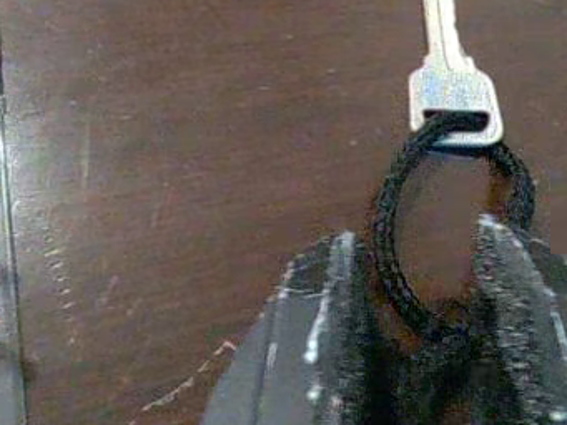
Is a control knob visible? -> nope
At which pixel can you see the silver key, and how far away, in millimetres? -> (446, 75), 136mm
